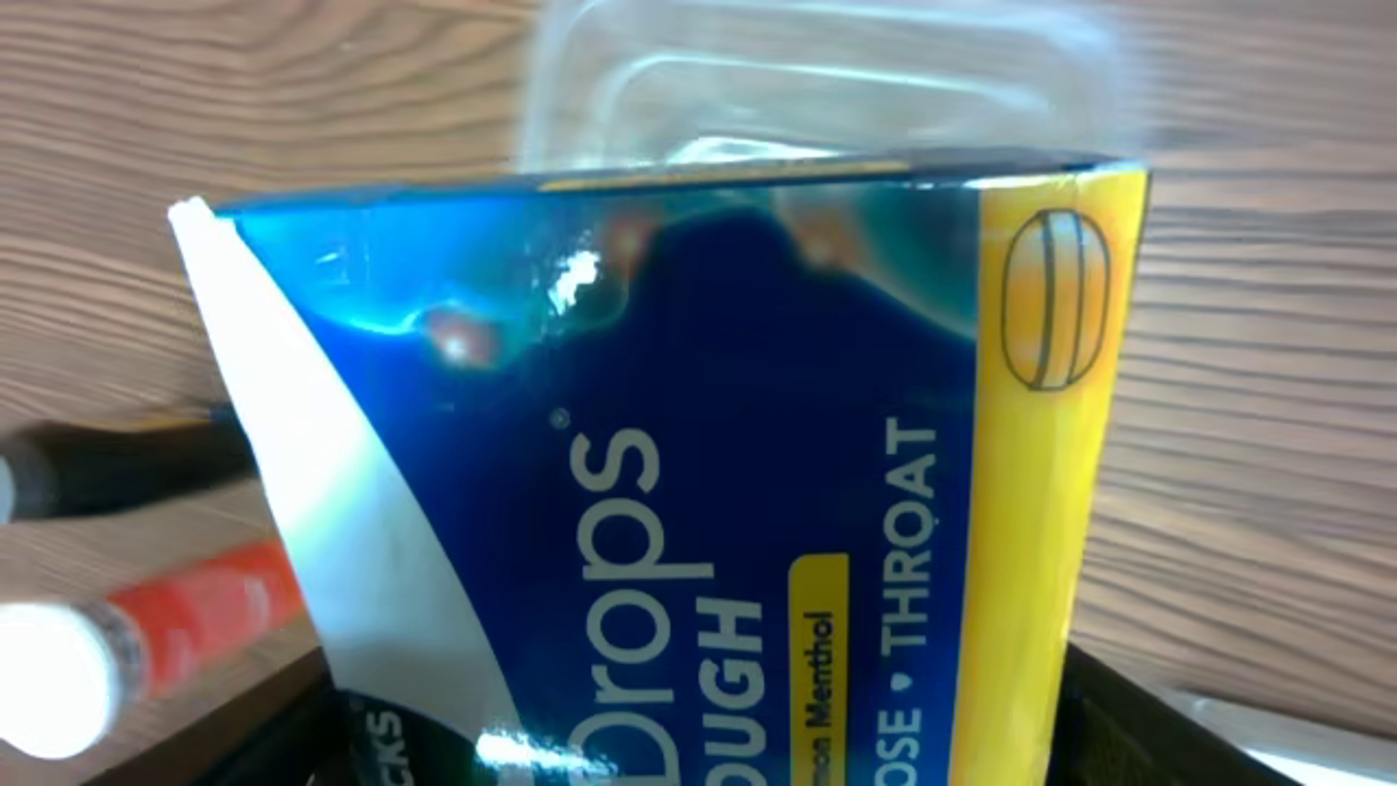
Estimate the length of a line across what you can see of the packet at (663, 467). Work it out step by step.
Physical size: about 7.4 cm
Edge pixels: (260, 467), (1094, 467)
Apparent size = 1094 - 260 = 834 px
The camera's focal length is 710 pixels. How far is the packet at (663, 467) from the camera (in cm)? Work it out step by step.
Distance from the camera = focal length * physical size / apparent size = 710 * 7.4 / 834 = 6.3 cm
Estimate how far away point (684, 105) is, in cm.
25.4
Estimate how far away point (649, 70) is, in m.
0.256
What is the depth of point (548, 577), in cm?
6.2
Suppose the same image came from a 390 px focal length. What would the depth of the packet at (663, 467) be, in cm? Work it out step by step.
Distance from the camera = focal length * physical size / apparent size = 390 * 7.4 / 834 = 3.5 cm
